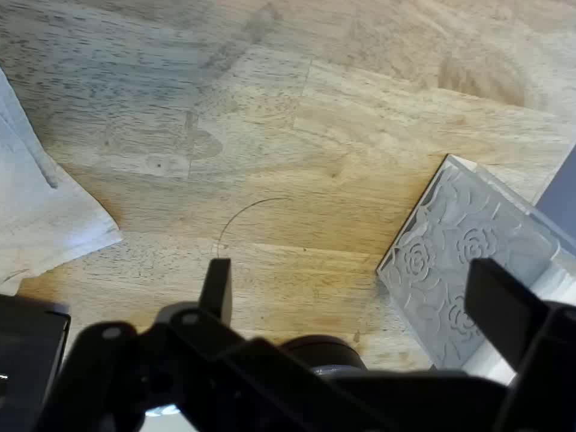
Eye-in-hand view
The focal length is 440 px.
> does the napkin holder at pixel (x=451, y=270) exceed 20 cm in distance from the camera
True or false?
true
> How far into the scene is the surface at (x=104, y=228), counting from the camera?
39.0 cm
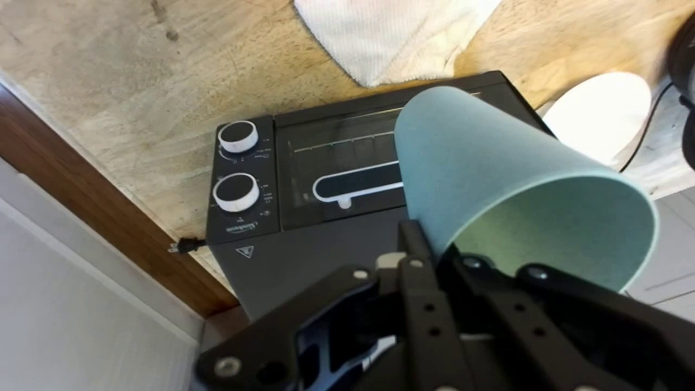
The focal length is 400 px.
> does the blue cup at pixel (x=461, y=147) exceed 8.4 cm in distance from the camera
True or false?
true
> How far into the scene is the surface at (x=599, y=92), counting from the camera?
55.5 cm
